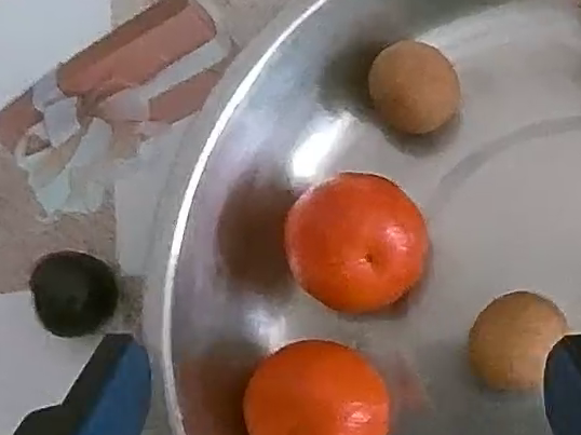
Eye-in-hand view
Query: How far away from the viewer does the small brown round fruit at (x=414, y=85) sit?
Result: 183 mm
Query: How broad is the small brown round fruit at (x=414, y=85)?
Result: 25 mm
